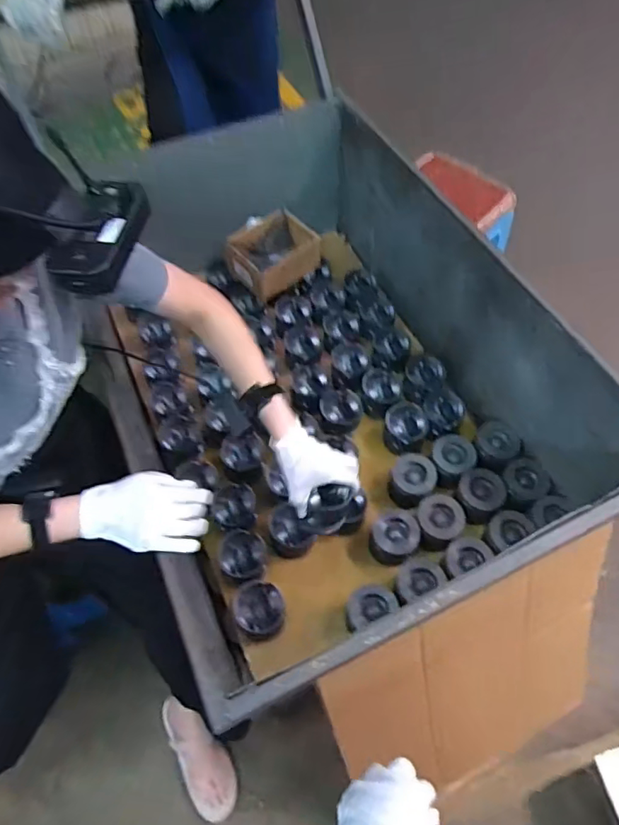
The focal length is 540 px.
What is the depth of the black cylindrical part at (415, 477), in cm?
114.9
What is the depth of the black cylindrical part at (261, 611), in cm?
101.7
